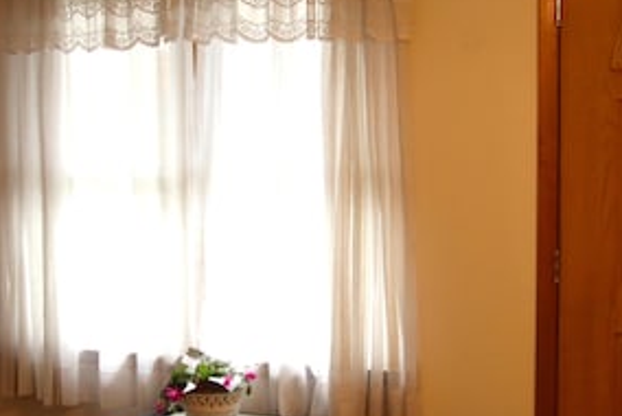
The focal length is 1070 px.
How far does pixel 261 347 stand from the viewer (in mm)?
3679

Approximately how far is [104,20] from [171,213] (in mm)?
723

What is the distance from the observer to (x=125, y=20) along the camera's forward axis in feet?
12.3

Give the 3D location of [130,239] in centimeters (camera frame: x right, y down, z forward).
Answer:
(-65, 11, 383)

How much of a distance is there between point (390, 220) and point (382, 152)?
0.22 metres

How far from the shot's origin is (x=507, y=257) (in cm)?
345

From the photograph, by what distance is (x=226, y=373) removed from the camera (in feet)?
11.4

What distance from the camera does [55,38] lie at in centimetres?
384

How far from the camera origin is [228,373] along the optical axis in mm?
3478

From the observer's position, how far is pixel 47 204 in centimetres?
389

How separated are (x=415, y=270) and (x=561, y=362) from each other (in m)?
0.55

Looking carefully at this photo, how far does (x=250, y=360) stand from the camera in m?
3.70

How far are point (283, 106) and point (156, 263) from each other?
747mm

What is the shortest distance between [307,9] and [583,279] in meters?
1.23

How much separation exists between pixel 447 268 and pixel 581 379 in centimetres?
54

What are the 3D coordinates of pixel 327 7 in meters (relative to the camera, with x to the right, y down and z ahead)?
(0.05, -0.65, 3.47)

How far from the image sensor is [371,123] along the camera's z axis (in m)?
3.47

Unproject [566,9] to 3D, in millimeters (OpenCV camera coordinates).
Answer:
(792, -617, 3357)
